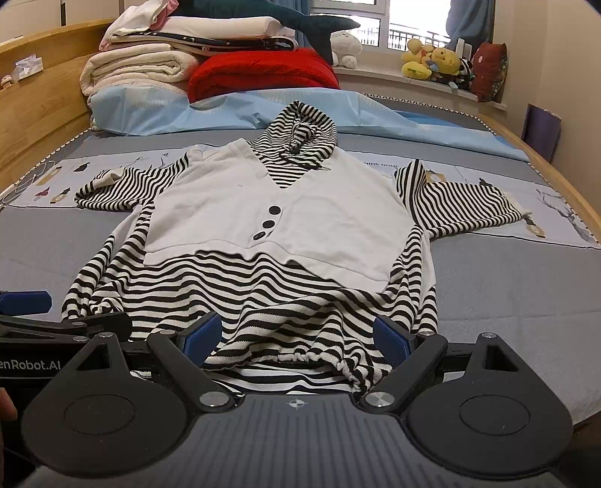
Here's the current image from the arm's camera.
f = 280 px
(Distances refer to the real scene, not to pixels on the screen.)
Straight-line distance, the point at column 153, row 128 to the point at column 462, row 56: 185 cm.
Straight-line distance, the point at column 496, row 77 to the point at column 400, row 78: 56 cm.
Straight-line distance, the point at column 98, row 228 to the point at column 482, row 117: 170 cm.
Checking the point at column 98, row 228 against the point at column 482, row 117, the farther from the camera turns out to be the point at column 482, row 117.
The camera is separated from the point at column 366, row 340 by 29 cm.
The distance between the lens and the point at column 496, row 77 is 99 cm.
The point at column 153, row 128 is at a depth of 89 cm.
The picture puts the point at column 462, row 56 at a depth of 126 cm.
